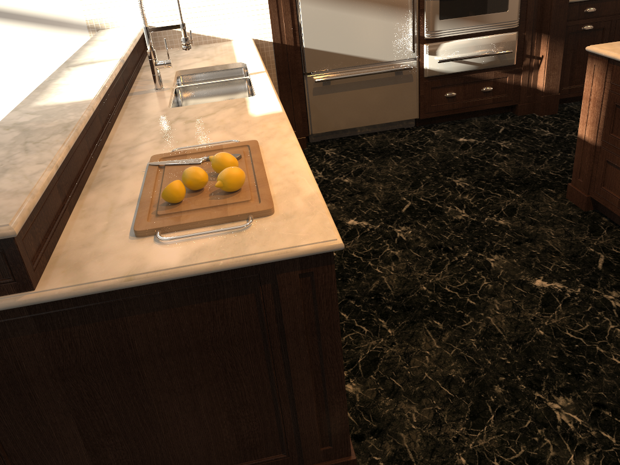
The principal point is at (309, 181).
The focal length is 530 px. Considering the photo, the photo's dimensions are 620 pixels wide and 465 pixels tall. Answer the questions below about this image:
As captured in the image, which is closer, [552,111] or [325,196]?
[325,196]

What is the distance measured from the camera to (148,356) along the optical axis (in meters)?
1.42

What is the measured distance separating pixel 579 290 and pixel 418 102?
7.31ft

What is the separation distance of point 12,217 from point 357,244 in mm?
2012

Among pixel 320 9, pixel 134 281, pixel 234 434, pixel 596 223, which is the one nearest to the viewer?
pixel 134 281

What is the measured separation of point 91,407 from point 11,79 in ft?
9.82

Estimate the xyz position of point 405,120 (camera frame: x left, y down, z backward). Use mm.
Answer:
(-801, -510, -4459)

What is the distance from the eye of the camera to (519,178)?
3.48 meters

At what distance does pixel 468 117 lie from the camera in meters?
4.55

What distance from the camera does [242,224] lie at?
1.45 m

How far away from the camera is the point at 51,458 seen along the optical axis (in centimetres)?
151

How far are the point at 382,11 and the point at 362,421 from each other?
295 cm

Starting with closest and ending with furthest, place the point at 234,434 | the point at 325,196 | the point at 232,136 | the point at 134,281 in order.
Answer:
the point at 134,281 < the point at 234,434 < the point at 232,136 < the point at 325,196

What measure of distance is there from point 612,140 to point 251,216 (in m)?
2.18

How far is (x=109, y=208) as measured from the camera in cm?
161

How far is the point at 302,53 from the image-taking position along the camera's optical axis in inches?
157

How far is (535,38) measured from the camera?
4.25m

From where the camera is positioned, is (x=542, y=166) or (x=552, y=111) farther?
(x=552, y=111)

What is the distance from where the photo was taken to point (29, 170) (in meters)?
1.45

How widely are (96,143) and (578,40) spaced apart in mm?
3883

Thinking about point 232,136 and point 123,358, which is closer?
point 123,358

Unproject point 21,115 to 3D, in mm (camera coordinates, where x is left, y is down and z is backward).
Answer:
(1044, -239, -1934)

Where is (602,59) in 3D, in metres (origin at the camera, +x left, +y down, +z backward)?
(-1.49, -0.63, -2.72)
